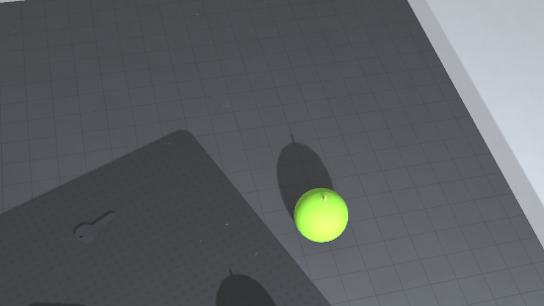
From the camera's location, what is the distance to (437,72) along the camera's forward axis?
1.08 m

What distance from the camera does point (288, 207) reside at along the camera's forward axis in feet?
2.95

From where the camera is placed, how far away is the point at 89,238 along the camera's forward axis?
844 mm

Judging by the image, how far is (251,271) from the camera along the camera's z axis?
83.7 cm

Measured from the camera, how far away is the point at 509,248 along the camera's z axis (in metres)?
0.89
